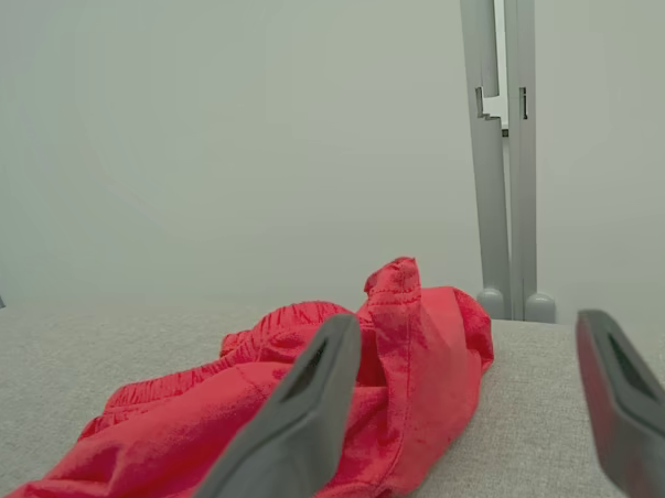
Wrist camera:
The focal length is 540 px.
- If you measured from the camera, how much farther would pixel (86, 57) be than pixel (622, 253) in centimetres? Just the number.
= 27.4
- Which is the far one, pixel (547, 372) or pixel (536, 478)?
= pixel (547, 372)
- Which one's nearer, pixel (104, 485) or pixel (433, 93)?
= pixel (104, 485)
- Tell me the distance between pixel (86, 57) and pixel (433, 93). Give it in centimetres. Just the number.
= 52.4
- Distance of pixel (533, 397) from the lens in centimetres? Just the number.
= 30.0
